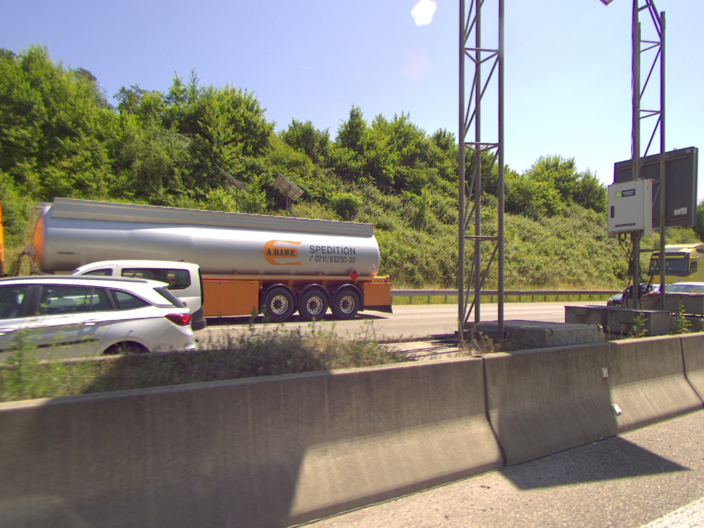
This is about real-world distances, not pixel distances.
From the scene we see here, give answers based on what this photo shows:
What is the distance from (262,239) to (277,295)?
1.82 m

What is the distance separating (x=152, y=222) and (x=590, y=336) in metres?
11.9

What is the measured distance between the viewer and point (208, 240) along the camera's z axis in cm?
1409

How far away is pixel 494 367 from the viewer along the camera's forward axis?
404 cm

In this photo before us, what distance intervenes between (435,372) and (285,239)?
40.1ft

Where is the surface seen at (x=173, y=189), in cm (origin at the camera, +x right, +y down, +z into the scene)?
(-1195, -482, 3110)

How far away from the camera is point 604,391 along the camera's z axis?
4.94 m

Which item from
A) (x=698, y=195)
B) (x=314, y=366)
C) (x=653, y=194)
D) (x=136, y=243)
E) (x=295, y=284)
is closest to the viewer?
(x=314, y=366)

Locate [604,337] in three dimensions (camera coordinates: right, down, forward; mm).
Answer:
(2766, 781, 5262)

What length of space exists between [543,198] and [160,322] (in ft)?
174

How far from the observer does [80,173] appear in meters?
27.9

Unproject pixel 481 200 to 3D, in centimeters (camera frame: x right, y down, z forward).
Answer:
(1301, -615, 4818)

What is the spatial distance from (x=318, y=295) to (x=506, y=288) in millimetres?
18542

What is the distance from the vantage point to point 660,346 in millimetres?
5660

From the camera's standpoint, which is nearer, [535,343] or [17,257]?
[535,343]

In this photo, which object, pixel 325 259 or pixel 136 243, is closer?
pixel 136 243

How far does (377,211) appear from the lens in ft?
122

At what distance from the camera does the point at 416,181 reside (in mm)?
42430

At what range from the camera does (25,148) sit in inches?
1079

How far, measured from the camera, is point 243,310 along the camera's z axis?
388 centimetres

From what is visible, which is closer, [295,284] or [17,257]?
[17,257]

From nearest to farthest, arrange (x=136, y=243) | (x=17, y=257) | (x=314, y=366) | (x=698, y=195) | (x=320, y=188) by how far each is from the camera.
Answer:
(x=314, y=366) < (x=17, y=257) < (x=136, y=243) < (x=320, y=188) < (x=698, y=195)

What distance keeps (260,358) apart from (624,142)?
6.43m
